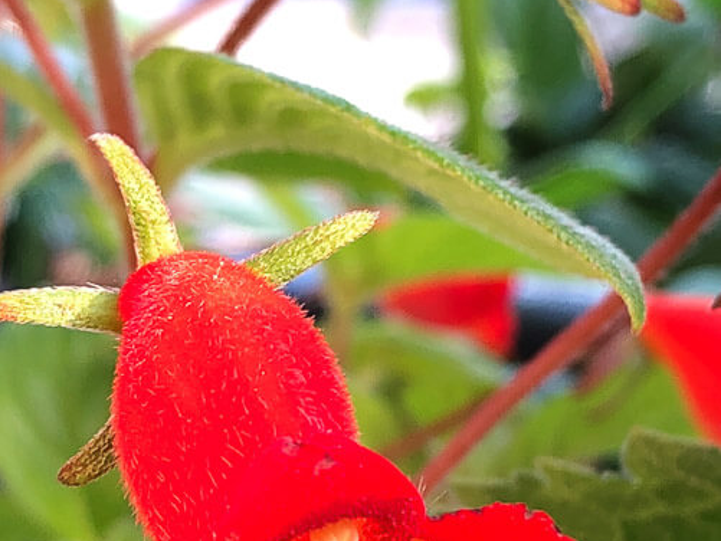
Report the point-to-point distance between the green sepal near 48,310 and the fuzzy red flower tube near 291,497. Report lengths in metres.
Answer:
0.020
